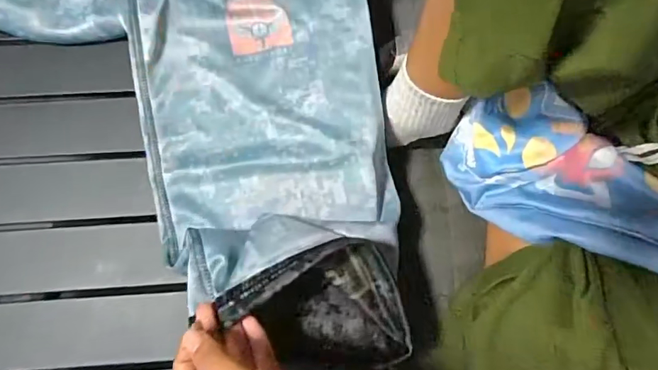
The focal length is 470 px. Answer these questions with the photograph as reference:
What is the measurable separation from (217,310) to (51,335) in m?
0.162

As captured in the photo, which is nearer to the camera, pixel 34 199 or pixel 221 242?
pixel 221 242

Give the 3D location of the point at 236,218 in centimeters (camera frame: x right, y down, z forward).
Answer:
(-7.8, 2.7, 41.2)

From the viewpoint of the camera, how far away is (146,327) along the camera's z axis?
40.1cm

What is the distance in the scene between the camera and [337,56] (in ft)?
1.443

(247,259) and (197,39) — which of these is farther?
(197,39)

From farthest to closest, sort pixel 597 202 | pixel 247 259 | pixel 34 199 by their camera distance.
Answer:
pixel 34 199 → pixel 597 202 → pixel 247 259

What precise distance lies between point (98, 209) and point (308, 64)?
22.5cm

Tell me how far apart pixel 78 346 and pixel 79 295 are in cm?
4.0

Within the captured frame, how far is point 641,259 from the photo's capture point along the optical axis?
0.342 m

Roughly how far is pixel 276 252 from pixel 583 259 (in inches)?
9.49

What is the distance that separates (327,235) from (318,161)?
0.076 m

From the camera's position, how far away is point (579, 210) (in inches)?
14.73

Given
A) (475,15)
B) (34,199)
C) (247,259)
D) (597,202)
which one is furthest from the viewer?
(34,199)

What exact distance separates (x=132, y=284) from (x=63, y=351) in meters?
0.068

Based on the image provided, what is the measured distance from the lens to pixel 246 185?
0.417 metres

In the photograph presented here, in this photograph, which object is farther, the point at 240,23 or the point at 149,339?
the point at 240,23

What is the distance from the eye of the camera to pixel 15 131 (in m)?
0.438

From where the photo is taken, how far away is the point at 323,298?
0.392 meters

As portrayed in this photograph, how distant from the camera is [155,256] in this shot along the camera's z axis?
1.349ft

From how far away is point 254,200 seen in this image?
1.359 feet

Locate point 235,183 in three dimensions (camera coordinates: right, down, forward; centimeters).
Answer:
(-8.1, -0.3, 41.8)

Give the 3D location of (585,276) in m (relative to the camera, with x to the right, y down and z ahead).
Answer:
(0.200, 0.071, 0.359)
